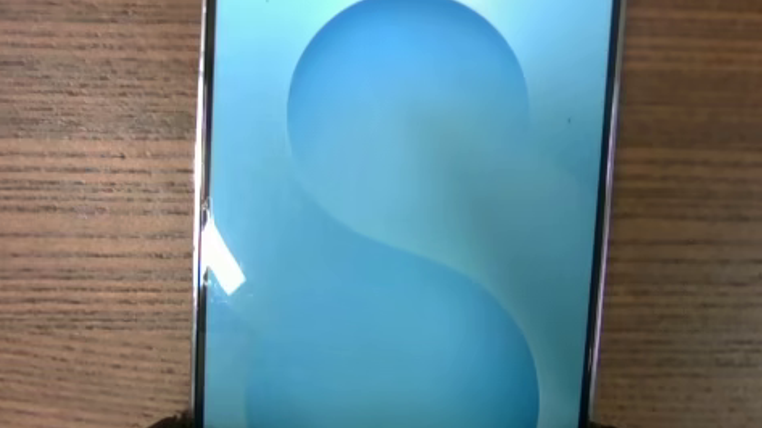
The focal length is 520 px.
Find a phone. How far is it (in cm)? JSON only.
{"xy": [403, 160], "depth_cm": 8.9}
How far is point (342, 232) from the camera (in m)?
0.089
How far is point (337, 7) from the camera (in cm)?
8.7
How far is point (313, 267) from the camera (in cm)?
9.0
